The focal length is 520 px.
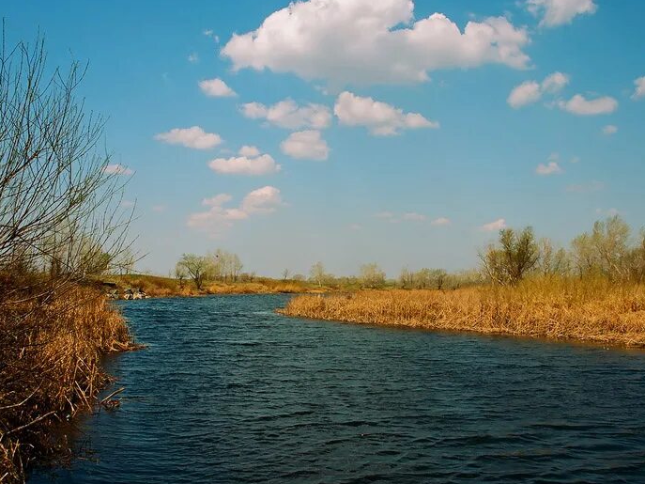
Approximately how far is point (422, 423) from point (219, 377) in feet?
23.5

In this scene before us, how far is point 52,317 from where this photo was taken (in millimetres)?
8649

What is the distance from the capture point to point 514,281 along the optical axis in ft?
122

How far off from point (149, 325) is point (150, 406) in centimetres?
2003

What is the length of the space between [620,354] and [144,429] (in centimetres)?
1691

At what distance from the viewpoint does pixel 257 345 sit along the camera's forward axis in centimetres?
2316

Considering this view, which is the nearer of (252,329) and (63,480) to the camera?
(63,480)

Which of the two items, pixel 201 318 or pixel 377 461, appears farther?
pixel 201 318

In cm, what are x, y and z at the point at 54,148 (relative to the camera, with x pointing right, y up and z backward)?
(-386, 135, -742)

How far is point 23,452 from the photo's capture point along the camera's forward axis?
8.08 meters

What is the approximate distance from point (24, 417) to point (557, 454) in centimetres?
919

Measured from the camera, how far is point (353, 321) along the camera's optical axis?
33.7m

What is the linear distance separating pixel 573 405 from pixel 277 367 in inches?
354

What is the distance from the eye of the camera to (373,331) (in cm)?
2824

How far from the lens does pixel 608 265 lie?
46.2m

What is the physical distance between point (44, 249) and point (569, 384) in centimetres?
1342

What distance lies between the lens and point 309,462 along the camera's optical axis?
8689 millimetres

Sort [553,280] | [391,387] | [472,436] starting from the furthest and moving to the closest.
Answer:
[553,280] > [391,387] > [472,436]

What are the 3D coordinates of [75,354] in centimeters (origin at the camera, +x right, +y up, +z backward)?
(-599, -273, -1255)

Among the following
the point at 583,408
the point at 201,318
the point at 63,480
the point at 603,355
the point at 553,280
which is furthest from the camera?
the point at 201,318

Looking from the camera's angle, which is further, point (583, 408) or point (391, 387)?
point (391, 387)

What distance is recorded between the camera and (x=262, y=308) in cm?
4777

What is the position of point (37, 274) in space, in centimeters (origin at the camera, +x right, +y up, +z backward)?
(-454, -53, -821)
